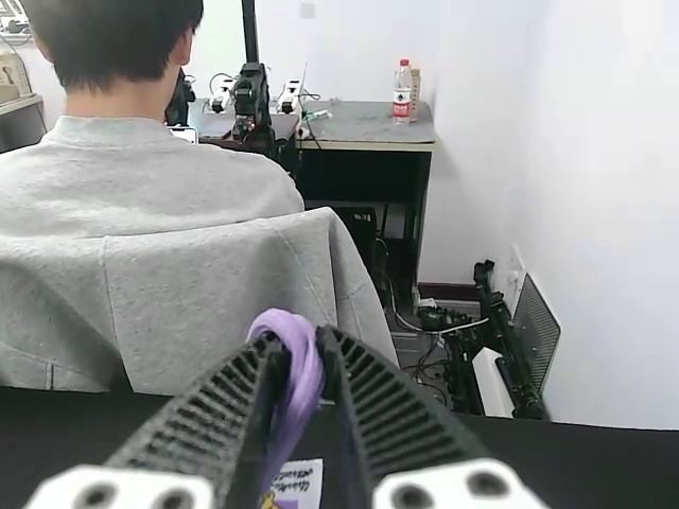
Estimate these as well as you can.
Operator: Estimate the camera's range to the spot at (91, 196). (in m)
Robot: ~0.558 metres.
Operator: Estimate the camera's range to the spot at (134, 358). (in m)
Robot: ~0.569 metres.
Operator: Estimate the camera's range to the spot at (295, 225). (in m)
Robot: ~0.586 metres.
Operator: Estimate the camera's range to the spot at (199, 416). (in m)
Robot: ~0.097 metres.
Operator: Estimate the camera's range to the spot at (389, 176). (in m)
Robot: ~2.004 metres.
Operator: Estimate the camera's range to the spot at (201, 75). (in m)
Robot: ~1.994 metres.
